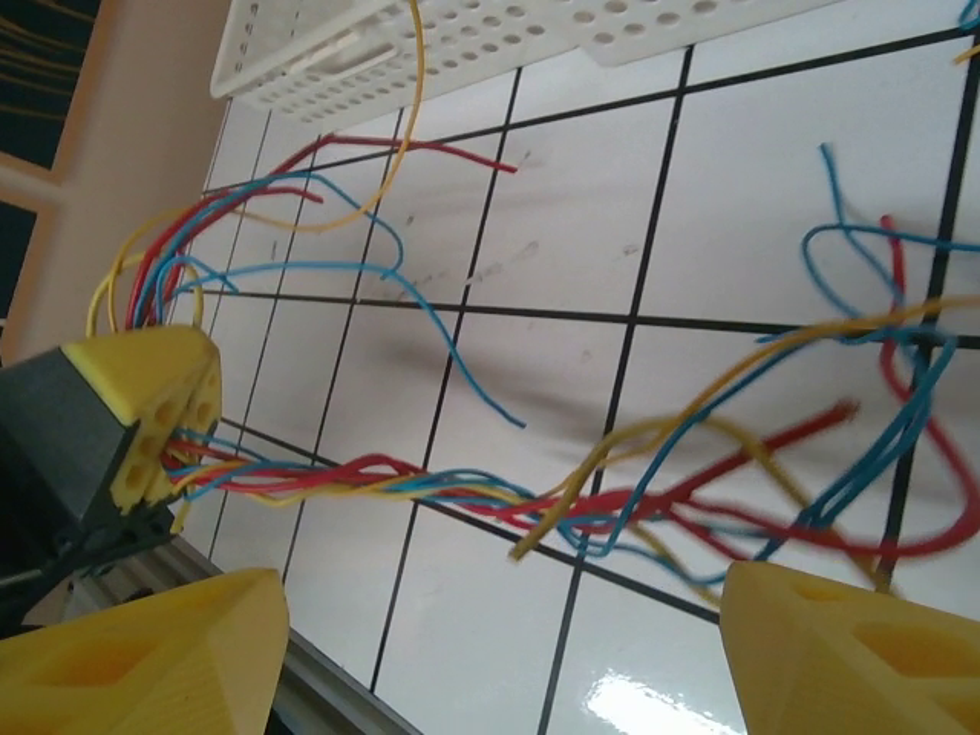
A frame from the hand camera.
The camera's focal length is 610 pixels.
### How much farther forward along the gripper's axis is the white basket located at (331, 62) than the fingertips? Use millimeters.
about 311 millimeters

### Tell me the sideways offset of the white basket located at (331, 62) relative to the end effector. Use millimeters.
left: 92 millimeters

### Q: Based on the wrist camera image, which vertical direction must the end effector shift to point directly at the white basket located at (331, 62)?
up

